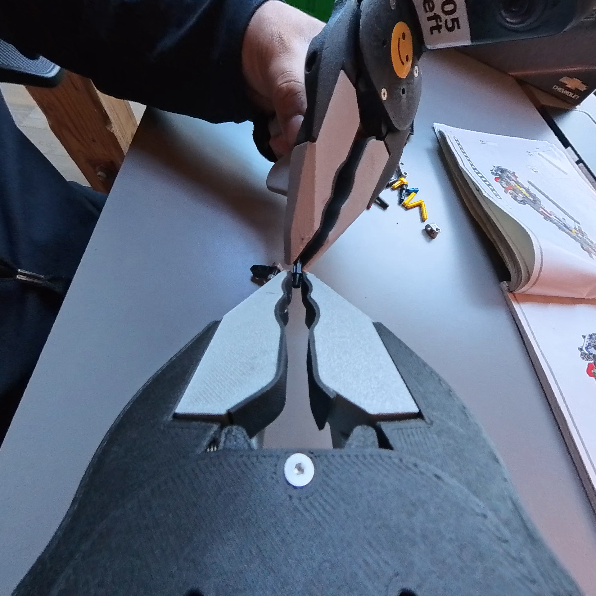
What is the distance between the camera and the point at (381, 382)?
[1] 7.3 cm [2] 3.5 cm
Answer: 1
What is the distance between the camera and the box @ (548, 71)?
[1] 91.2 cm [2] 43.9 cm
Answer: 2
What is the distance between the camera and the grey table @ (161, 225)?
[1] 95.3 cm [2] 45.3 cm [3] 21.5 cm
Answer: 3
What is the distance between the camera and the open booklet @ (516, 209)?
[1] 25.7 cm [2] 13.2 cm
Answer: 1
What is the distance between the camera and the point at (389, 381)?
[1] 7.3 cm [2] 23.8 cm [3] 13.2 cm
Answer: 1
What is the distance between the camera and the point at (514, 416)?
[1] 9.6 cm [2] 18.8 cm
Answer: 2
